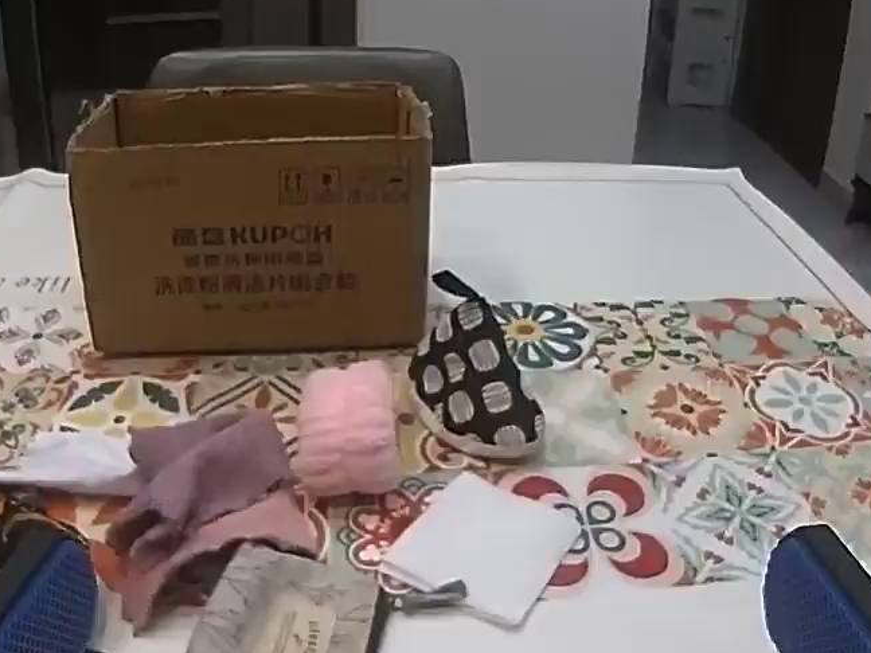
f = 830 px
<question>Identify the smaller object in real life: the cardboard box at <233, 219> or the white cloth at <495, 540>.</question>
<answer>white cloth</answer>
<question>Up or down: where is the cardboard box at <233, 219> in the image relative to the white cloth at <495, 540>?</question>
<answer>up</answer>
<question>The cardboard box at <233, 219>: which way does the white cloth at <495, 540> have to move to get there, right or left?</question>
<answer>left</answer>
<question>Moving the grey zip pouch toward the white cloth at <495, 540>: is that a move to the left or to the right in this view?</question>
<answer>right</answer>
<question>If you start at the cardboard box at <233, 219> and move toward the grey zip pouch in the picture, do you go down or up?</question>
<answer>down</answer>
